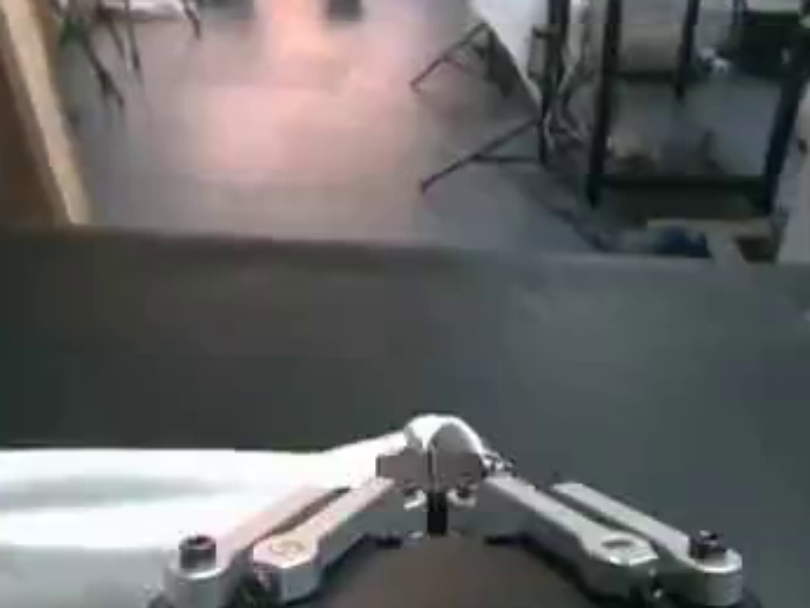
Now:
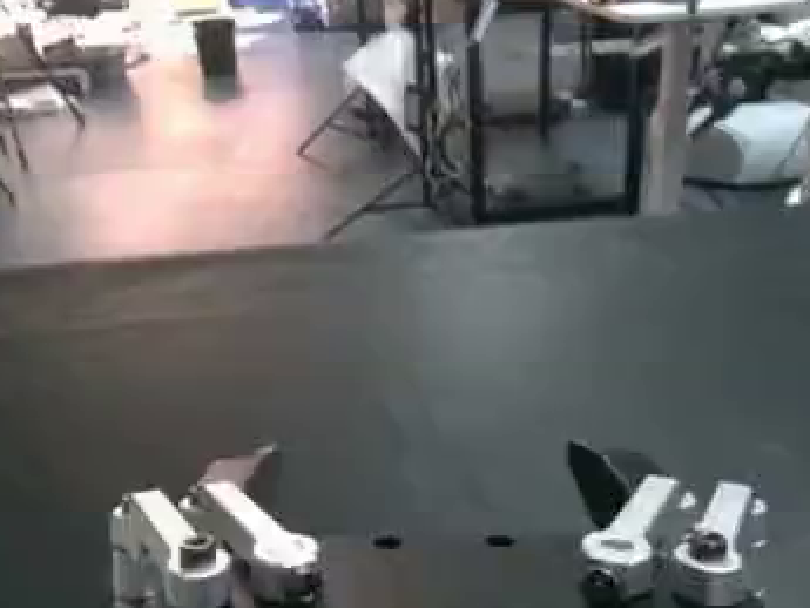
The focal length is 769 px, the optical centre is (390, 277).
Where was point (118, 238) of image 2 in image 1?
[221, 156]
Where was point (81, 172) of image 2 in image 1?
[191, 83]
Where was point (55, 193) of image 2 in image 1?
[164, 103]
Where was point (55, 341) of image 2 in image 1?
[72, 345]
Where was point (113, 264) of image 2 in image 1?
[164, 242]
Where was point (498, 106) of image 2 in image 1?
[633, 60]
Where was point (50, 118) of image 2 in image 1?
[168, 23]
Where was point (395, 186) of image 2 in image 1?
[509, 137]
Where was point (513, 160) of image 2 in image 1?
[641, 121]
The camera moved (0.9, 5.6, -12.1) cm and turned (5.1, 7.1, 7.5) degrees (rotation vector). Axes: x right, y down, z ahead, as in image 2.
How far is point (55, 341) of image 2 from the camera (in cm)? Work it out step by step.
In image 1: (72, 345)
Lens distortion: small
With the camera's turn undone = (72, 345) rotated by (-5.1, -7.1, -7.5) degrees = (-34, 472)
Parallax in y = 472 − 341 = 131 px
Pixels from centre = 472 − 277 = 195 px
Depth = (focal length × move down − pixels from centre × move ahead) / parallax = (769 × 5.6 − 195 × (-12.1)) / 131 = (4306.4 − (-2359.5)) / 131 = 6665.9 / 131 = 50.9 cm
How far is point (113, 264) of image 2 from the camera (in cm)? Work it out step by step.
In image 1: (164, 242)
Lens distortion: small
With the camera's turn undone = (164, 242) rotated by (-5.1, -7.1, -7.5) degrees = (57, 348)
Parallax in y = 348 − 264 = 84 px
Pixels from centre = 348 − 277 = 71 px
Depth = (focal length × move down − pixels from centre × move ahead) / parallax = (769 × 5.6 − 71 × (-12.1)) / 84 = (4306.4 − (-859.1)) / 84 = 5165.5 / 84 = 61.5 cm
